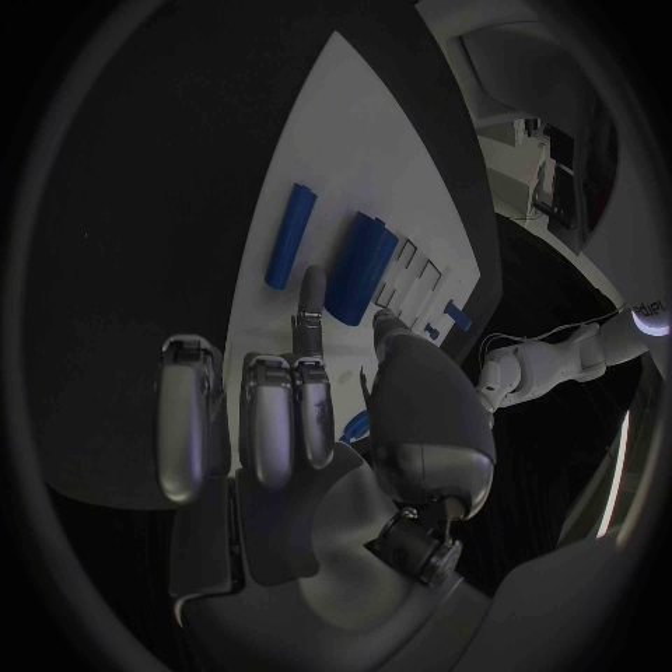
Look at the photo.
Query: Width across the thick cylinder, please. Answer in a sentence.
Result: For the thick cylinder, the width is 3.3 centimeters.
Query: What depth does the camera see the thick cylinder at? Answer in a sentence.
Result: The distance from the camera to the thick cylinder comes out to 11.9 centimeters.
